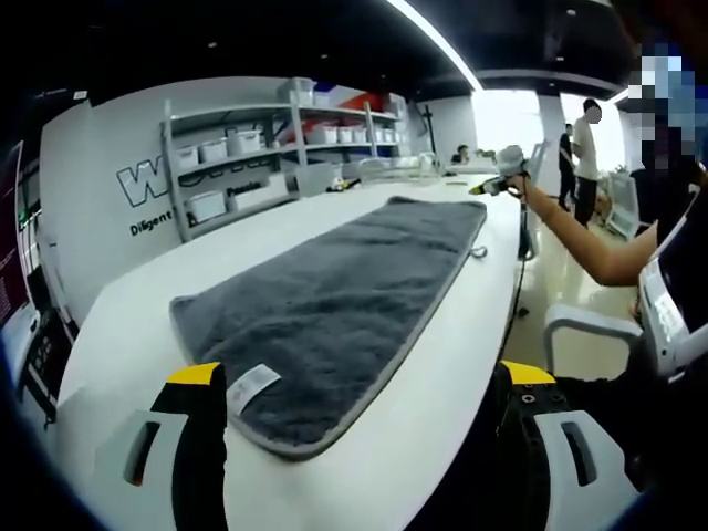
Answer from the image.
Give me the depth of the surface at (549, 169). Approximately 361.7 cm
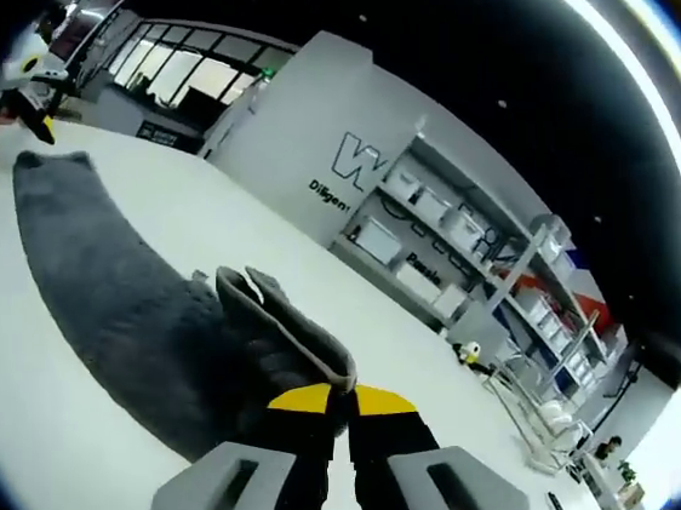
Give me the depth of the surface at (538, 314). Approximately 202.3 cm
